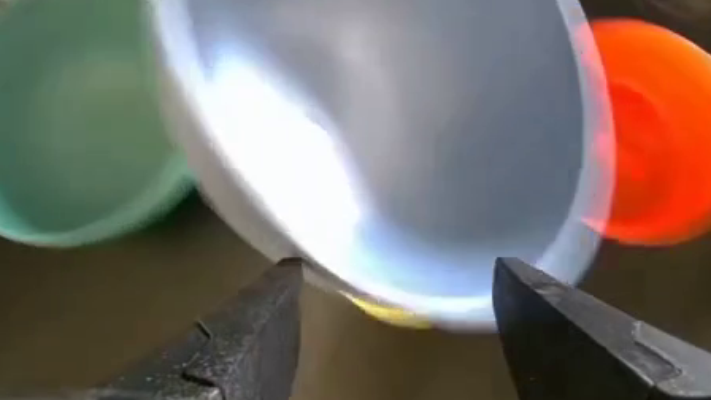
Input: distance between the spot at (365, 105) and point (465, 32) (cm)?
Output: 4.4 centimetres
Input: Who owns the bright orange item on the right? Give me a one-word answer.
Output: Unknown
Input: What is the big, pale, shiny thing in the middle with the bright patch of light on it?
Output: A greyish-white bowl
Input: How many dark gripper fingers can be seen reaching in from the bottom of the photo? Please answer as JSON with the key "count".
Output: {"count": 2}
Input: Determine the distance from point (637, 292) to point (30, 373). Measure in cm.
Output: 36.9 centimetres
